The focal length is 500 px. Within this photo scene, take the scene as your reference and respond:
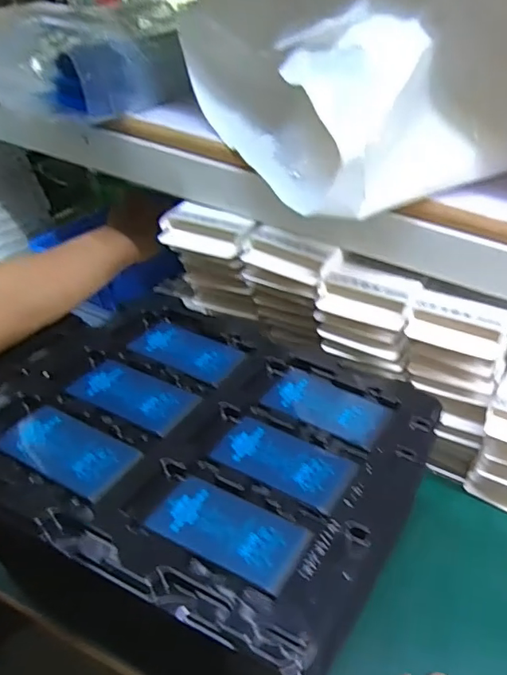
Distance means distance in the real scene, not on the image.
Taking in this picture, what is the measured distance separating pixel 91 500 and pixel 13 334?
0.922 feet

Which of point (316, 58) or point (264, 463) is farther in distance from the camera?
point (316, 58)

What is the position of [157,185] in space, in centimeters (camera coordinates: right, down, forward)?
(-8.2, -13.0, 54.8)

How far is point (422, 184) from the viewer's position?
39.5cm

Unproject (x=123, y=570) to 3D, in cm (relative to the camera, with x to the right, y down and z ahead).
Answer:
(-6.8, 12.4, 25.6)

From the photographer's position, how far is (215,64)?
0.499m

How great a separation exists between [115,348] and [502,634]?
38.4 cm

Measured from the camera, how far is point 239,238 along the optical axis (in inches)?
19.23

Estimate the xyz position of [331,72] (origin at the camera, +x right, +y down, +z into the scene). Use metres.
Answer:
(0.057, -0.163, 0.377)

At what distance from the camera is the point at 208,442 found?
1.073 feet

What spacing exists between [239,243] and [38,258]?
0.196 metres

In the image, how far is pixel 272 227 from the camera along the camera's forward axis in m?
0.499

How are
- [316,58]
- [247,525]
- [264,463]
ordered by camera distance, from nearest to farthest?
1. [247,525]
2. [264,463]
3. [316,58]

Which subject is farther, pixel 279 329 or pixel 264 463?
pixel 279 329

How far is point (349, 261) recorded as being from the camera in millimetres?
471

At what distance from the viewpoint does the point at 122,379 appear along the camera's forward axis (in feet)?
1.263

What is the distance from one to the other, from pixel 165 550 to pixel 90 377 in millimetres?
164

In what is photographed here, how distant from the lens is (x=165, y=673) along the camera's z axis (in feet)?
1.468

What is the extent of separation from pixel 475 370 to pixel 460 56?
0.228 meters

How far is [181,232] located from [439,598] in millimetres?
406

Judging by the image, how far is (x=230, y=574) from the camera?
249 mm

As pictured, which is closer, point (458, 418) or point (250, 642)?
point (250, 642)

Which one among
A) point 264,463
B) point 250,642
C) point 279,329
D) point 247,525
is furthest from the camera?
point 279,329
